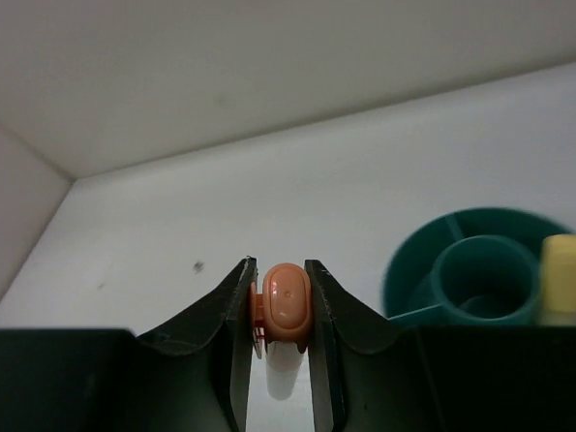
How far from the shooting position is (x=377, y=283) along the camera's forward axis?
40.9 cm

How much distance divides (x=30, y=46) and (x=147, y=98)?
0.197m

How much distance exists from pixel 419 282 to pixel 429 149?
21.4 cm

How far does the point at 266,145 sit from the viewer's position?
2.112 feet

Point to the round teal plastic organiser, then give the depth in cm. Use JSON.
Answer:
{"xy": [457, 275], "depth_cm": 29.0}

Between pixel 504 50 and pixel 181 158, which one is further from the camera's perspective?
pixel 181 158

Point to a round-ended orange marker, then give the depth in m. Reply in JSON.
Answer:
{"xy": [285, 314], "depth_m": 0.112}

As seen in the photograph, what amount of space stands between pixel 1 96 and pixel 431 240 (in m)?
0.824

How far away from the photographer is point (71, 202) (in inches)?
33.55

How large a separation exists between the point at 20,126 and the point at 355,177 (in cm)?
72.4

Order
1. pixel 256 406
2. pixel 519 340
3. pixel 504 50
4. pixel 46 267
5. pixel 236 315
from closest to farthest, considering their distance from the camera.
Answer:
pixel 519 340, pixel 236 315, pixel 256 406, pixel 504 50, pixel 46 267

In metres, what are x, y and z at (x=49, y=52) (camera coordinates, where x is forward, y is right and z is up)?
(0.609, -0.391, 0.268)

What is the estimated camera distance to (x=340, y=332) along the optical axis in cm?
7.7

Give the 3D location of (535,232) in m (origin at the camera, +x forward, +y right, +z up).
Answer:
(0.294, 0.190, -0.013)

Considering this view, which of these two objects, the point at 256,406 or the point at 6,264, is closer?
the point at 256,406

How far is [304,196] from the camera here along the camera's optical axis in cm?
53.4

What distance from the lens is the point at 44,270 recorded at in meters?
0.730

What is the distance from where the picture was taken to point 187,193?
666 mm

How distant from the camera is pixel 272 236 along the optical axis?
1.691 ft
